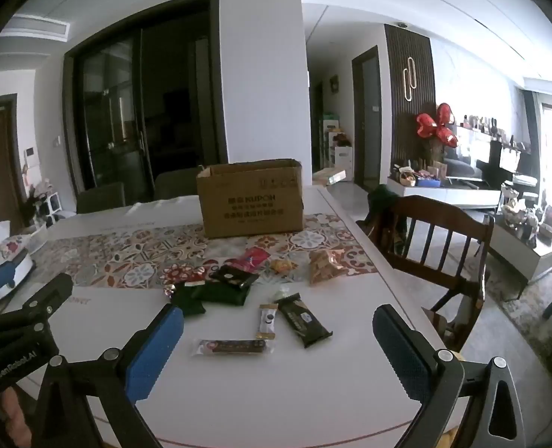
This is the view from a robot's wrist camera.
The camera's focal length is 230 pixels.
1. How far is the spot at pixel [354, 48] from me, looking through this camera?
263 cm
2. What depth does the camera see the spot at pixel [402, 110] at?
212 cm
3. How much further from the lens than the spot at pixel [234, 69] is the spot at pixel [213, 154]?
36 cm
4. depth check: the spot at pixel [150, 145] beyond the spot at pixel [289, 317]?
Yes
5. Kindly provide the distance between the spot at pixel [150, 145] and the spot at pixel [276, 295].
182 cm
